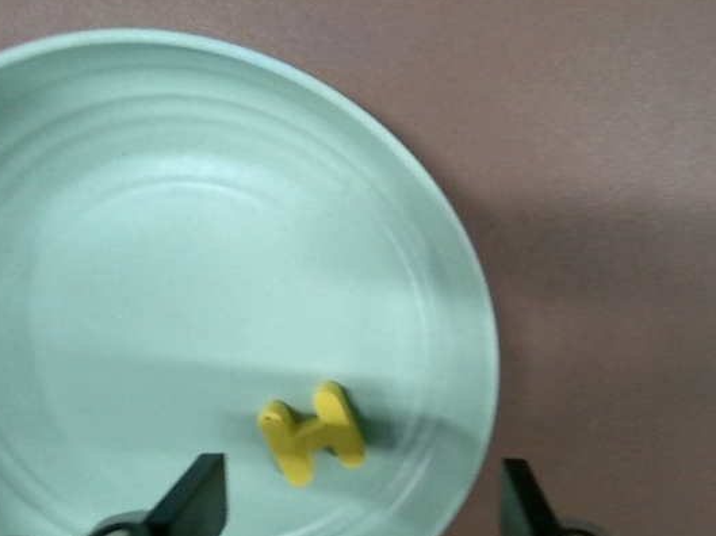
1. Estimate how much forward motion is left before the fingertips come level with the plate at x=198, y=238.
0.5in
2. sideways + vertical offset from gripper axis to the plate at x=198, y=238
2.1in left, then 3.1in up
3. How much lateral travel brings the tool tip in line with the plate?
2.1in left
